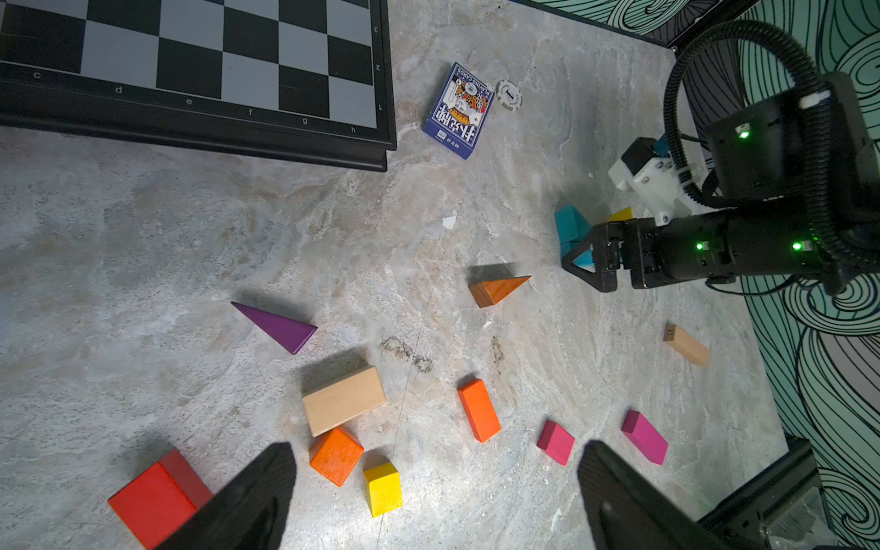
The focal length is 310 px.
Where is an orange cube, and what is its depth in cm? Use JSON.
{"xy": [336, 456], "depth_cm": 23.0}
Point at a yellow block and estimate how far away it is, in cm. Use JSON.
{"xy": [382, 488], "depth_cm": 24.2}
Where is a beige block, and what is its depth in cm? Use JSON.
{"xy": [343, 399], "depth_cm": 23.8}
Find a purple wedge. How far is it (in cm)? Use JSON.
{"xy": [278, 326], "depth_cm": 23.1}
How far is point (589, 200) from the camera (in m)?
0.425
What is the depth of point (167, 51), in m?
0.225
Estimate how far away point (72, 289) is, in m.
0.212
